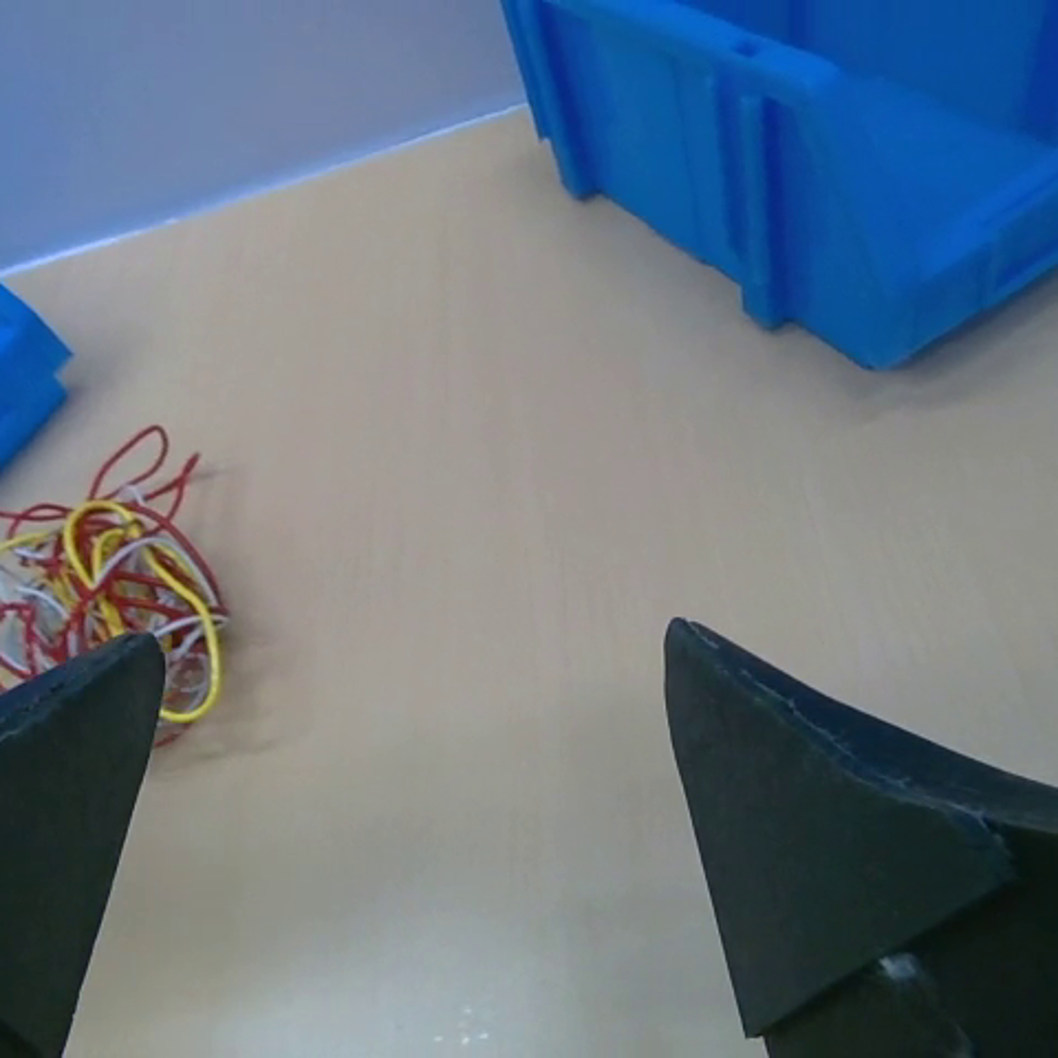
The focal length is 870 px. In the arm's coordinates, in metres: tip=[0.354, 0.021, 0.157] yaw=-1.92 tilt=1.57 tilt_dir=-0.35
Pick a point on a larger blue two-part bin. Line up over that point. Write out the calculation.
Larger blue two-part bin: pixel (953, 181)
Spot straight below the gripper: (585, 889)
Error right in the image ≈ 0.184 m
Error up in the image ≈ 0.251 m
Image right, in the arm's axes = (cos(yaw), sin(yaw)) = (cos(-1.92), sin(-1.92)) = (-0.342, -0.940)
Image up, in the arm's axes = (-sin(yaw), cos(yaw)) = (0.940, -0.342)
Move = error right · image right + error up · image up = 0.184 · (-0.342, -0.940) + 0.251 · (0.940, -0.342) = (0.173, -0.259) m
Goal = tip + move = (0.354, 0.021) + (0.173, -0.259) = (0.527, -0.238) m
Distance to move = √(0.173² + (-0.259)²) = 0.311 m
Already lined up (within 0.02 m)? 0.311 ≥ 0.02, so no
